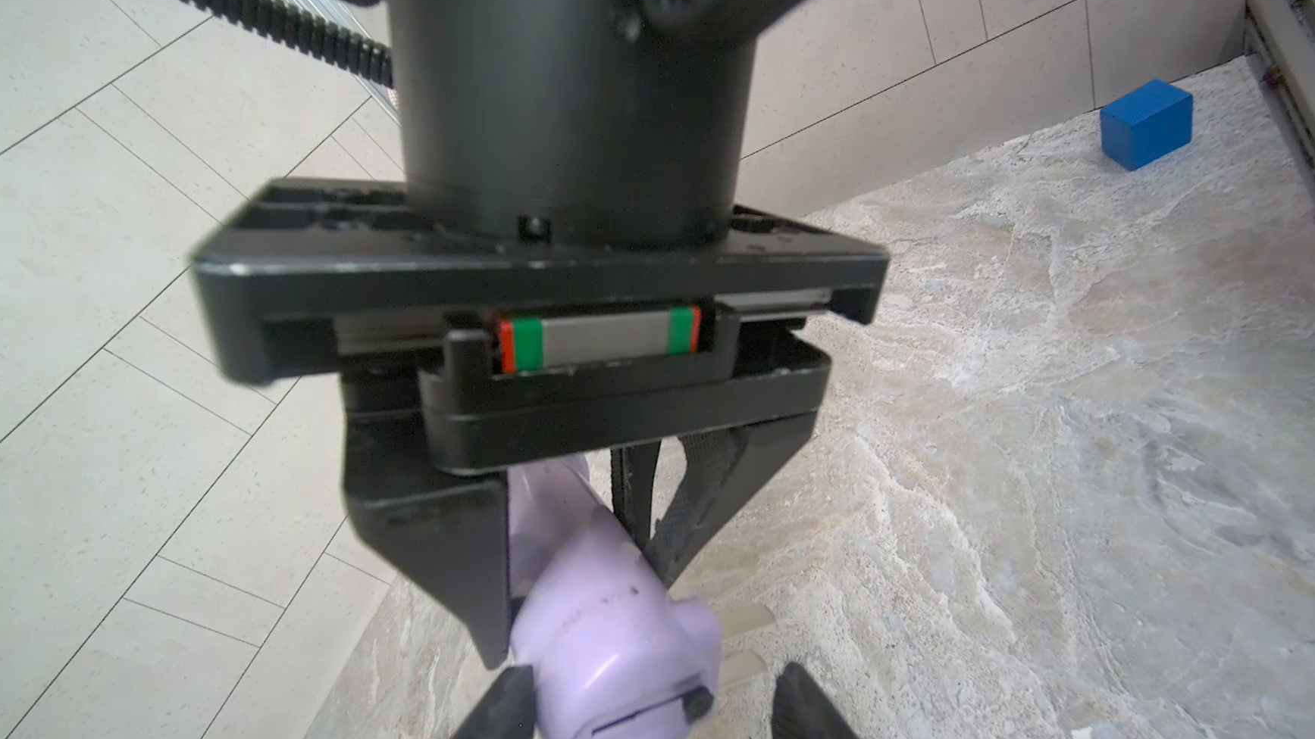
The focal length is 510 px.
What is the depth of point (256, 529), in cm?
51.1
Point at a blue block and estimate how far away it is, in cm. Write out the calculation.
Pixel: (1148, 119)
Endpoints: (1131, 92), (1164, 154)
Apparent size = √((1164 − 1131)² + (154 − 92)²) = 70 px
Actual size ≈ 4.0 cm
Distance from the camera = focal length × actual size ÷ apparent size = 510 × 4.0 ÷ 70 = 29.1 cm
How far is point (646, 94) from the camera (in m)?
0.069
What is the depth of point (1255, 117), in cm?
28.5
